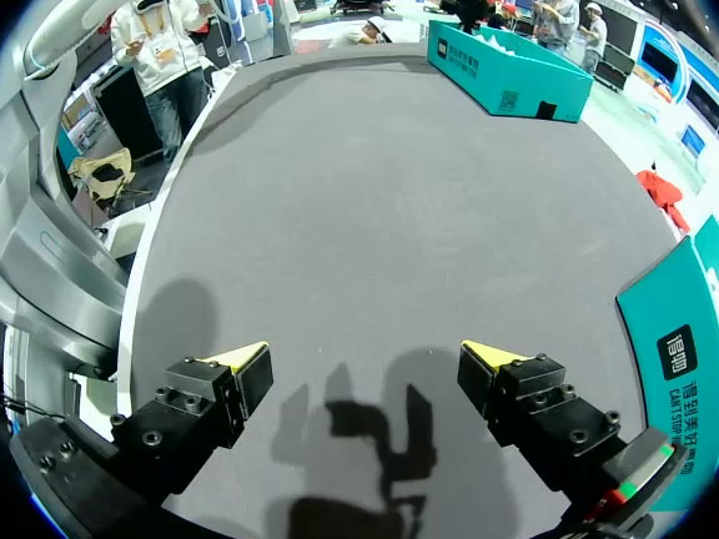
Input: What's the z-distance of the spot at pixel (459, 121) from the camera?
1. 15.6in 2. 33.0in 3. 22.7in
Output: 1. 15.6in
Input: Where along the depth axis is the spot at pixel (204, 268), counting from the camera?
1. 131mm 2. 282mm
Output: 2. 282mm
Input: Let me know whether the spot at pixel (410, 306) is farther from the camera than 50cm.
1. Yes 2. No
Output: 2. No
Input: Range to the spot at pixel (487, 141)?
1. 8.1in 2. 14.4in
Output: 2. 14.4in
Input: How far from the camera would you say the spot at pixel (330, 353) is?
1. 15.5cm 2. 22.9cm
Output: 2. 22.9cm
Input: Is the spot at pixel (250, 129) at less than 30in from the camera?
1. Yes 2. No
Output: 1. Yes
